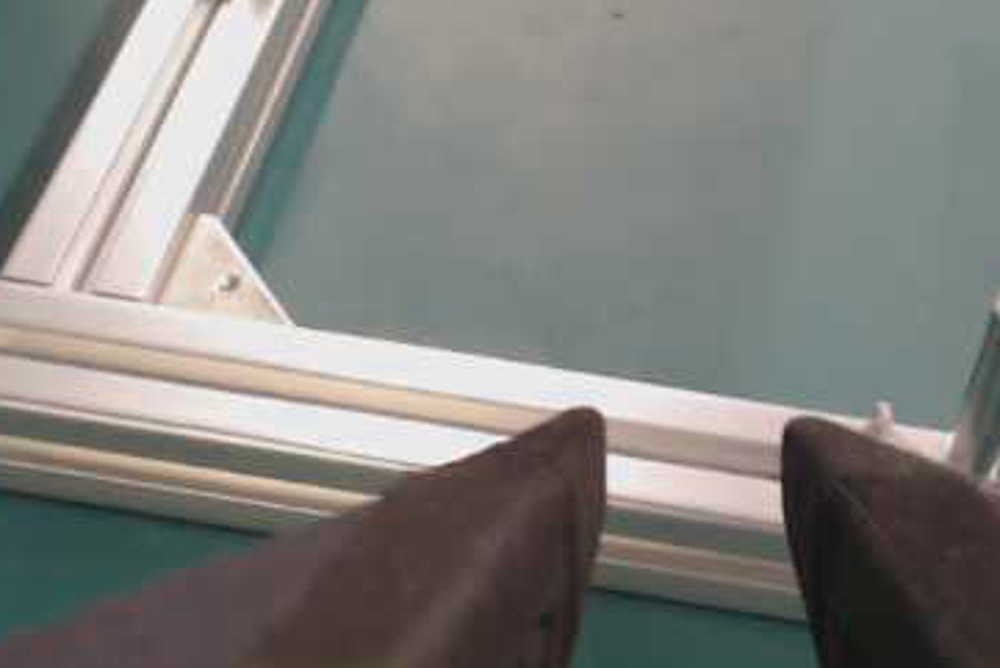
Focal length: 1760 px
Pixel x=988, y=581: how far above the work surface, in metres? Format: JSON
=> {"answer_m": 0.228}
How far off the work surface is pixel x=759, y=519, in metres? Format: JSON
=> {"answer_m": 0.028}
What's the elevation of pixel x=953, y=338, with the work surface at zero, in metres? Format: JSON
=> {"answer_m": 0.000}
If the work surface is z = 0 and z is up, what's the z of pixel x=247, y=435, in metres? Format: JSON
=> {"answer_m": 0.027}
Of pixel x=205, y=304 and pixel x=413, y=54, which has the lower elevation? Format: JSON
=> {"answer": "pixel x=413, y=54"}
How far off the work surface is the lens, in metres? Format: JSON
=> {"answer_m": 0.296}
